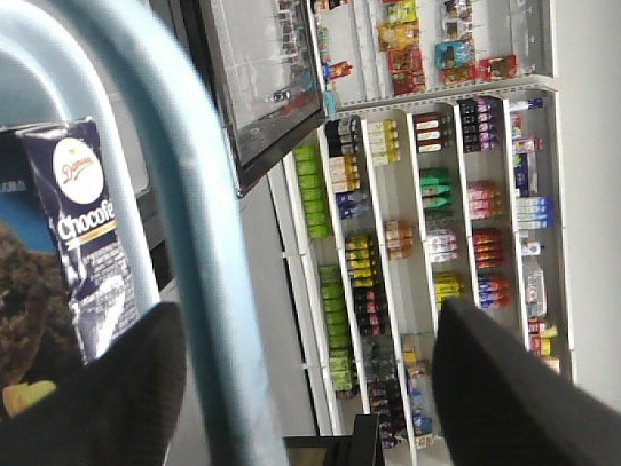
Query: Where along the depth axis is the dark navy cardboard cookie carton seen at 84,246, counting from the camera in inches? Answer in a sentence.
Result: The depth at the dark navy cardboard cookie carton seen at 84,246 is 8.0 in.
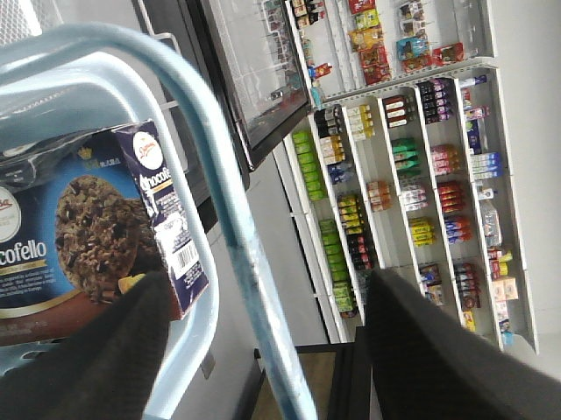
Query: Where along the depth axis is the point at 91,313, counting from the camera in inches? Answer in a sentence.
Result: The depth at the point at 91,313 is 10.7 in.
